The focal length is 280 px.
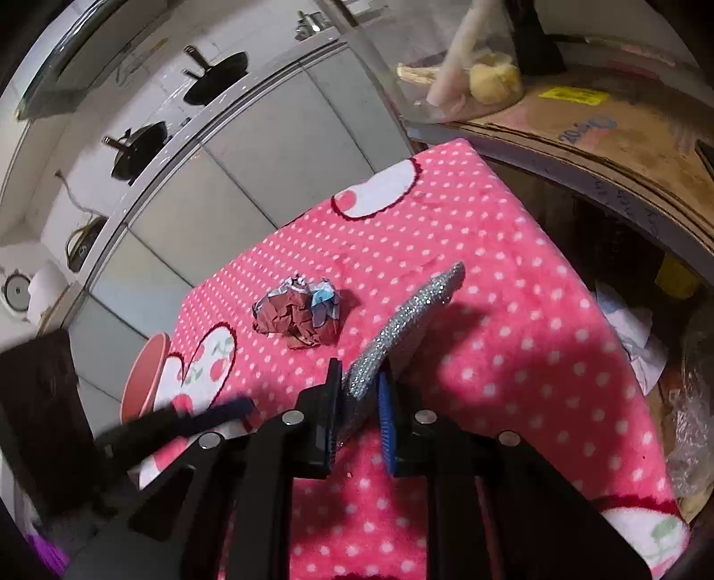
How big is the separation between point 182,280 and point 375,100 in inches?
36.91

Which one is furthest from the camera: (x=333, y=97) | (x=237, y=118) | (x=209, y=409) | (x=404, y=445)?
(x=333, y=97)

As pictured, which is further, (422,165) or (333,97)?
(333,97)

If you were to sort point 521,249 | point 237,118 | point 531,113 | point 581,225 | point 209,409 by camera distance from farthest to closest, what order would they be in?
point 237,118 > point 581,225 > point 531,113 > point 521,249 > point 209,409

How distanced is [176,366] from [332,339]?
281 mm

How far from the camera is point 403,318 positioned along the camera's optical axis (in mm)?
126

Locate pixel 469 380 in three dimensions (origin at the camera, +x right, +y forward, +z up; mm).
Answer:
(63, 141, -49)

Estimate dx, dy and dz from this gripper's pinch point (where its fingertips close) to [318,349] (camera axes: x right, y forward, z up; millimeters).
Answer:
(-33, 89, -8)

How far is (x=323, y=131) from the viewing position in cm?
76.9

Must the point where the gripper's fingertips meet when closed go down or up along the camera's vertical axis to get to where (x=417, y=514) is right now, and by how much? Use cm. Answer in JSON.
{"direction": "down", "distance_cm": 7.8}

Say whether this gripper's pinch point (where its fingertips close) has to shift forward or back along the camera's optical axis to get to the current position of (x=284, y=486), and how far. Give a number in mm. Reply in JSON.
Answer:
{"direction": "back", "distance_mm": 77}

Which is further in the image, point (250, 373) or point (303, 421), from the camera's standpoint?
point (250, 373)

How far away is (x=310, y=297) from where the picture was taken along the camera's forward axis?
202 mm

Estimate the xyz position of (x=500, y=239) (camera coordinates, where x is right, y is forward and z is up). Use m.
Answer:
(0.106, 0.182, 0.041)

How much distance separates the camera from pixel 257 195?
32.28 inches

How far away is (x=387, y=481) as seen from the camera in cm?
12.7

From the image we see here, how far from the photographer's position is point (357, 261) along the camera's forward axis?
258 millimetres

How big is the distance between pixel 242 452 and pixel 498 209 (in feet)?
0.745

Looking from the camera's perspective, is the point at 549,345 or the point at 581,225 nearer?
the point at 549,345

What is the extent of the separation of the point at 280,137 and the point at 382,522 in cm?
91.1

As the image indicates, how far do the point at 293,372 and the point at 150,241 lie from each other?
89.0 cm

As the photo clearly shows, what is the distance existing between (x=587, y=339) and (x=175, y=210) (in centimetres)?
100.3

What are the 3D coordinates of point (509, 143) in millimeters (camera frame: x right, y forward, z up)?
(151, 212, 149)

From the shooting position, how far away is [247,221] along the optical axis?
2.820 feet

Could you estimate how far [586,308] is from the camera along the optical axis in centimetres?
11.4

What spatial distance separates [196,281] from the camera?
90.3cm

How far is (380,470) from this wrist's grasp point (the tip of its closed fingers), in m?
0.065
